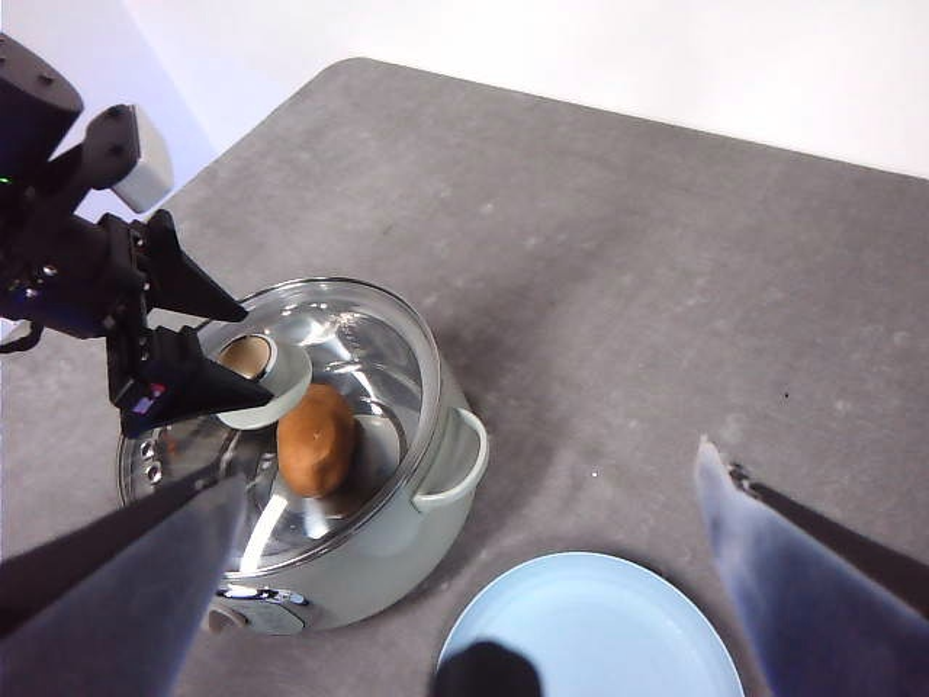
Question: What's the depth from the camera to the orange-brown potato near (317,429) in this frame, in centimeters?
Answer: ~48.4 centimeters

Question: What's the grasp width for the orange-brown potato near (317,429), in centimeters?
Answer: ~5.5 centimeters

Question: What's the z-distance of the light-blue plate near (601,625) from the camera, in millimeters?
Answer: ~454 millimeters

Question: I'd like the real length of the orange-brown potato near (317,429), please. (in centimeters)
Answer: ~8.5 centimeters

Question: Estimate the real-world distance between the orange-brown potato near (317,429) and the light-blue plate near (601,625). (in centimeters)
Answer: ~24.5 centimeters

